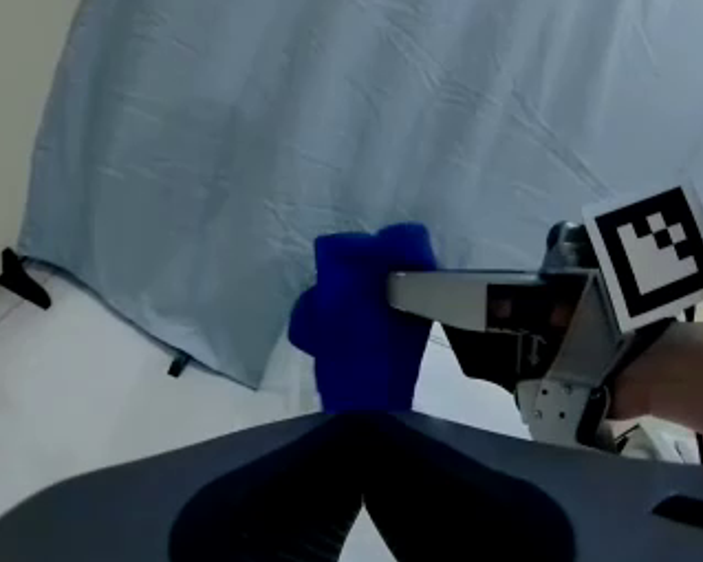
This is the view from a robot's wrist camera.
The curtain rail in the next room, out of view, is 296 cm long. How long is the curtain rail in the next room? The curtain rail in the next room is 296 cm long.
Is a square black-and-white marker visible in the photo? Yes, a square black-and-white marker is visible.
What's the straight distance from the point at (446, 281) over to the point at (340, 314), in m? Approximately 0.086 m.
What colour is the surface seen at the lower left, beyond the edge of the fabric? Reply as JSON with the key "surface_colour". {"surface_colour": "white"}
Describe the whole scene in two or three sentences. A large, wrinkled blue-grey sheet of fabric spreads across the upper part of the view, above a pale surface. In the middle is a deep blue, soft-looking object, with a mechanical device carrying a patterned marker reaching in from the right. Dark gripper parts fill the bottom edge.
